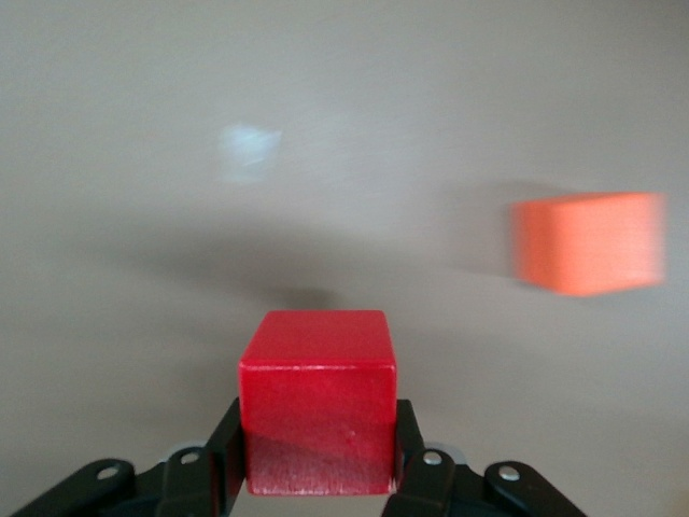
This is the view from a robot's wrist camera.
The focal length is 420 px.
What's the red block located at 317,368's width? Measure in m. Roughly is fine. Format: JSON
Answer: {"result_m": 0.05}
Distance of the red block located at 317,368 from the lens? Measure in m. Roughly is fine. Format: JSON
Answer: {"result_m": 0.13}
